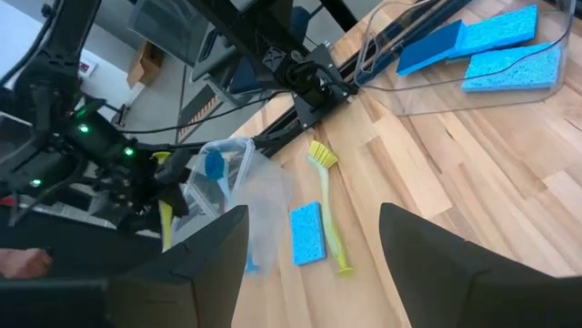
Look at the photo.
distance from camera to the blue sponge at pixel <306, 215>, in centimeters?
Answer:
about 54.6cm
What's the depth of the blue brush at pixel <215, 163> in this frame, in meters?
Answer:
about 0.623m
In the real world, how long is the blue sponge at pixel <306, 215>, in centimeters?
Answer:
about 10.4cm
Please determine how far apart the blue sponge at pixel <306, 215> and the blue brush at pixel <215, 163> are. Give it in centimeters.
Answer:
about 22.4cm
